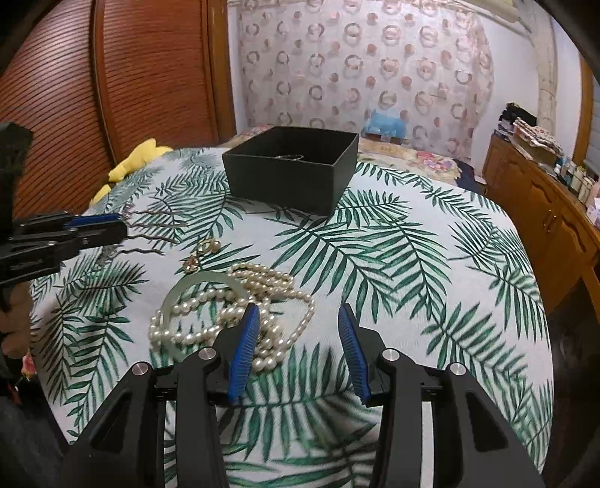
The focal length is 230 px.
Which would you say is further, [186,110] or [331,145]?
[186,110]

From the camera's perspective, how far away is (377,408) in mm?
107

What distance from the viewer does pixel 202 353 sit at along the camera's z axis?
2.97 inches

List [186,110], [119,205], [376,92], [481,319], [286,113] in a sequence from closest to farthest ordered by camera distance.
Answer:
[481,319]
[119,205]
[186,110]
[376,92]
[286,113]

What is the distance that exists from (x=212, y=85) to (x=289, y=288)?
4.834 ft

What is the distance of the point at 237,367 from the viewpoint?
0.074m

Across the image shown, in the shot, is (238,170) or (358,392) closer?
(358,392)

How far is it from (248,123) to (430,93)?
1799mm

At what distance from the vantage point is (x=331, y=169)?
0.636ft

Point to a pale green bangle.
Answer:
(198,285)

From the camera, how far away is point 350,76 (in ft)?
4.946

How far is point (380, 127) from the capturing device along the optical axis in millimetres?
1663

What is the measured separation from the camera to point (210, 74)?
3.296ft

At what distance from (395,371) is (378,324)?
0.084 m

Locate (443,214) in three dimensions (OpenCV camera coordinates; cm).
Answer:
(17.2, -4.6, 23.5)

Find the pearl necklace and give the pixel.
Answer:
(224, 311)

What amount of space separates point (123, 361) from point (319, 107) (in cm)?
220.0

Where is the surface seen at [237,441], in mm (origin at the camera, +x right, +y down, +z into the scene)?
(-35, 107, 95)

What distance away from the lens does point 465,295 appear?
15.5cm
